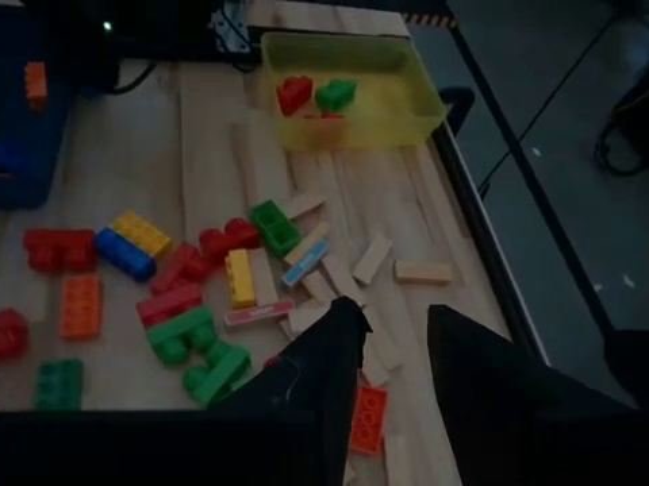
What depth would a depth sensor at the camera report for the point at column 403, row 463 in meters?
About 0.440 m.

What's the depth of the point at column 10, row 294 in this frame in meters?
About 0.468 m.

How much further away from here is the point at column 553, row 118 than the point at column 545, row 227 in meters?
About 0.419 m.

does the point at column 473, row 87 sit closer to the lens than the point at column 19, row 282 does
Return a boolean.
False

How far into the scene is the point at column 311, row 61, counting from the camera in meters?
About 0.725 m.

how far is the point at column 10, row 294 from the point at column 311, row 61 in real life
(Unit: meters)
About 0.530 m.

